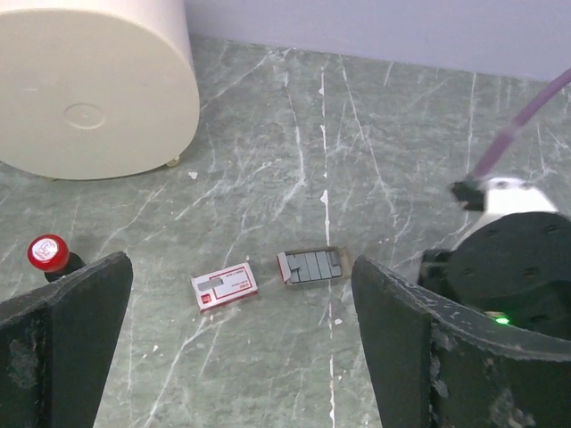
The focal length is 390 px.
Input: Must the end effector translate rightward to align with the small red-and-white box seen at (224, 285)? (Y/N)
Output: N.
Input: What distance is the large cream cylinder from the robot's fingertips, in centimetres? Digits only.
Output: 28
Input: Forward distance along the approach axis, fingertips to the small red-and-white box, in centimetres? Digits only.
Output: 13
